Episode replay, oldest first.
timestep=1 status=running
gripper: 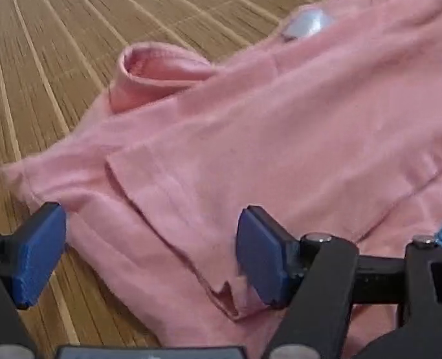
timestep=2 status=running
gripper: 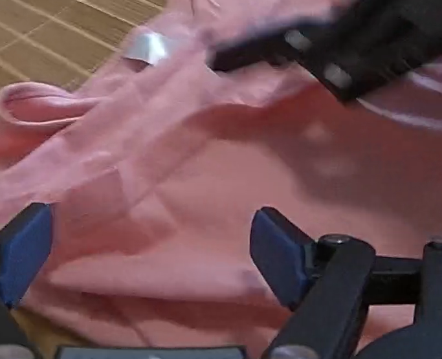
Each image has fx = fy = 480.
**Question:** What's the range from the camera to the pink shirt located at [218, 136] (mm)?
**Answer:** 241 millimetres

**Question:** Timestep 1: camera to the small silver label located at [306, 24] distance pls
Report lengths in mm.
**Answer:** 247 millimetres

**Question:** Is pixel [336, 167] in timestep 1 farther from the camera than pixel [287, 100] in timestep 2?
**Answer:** No

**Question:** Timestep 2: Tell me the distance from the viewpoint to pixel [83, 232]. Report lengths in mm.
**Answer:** 198 millimetres

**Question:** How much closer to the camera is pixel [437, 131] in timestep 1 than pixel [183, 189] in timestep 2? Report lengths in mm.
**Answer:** 39 millimetres

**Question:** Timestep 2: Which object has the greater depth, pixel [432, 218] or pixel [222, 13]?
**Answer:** Pixel [222, 13]

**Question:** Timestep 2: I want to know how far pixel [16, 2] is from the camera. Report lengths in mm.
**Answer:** 337 millimetres

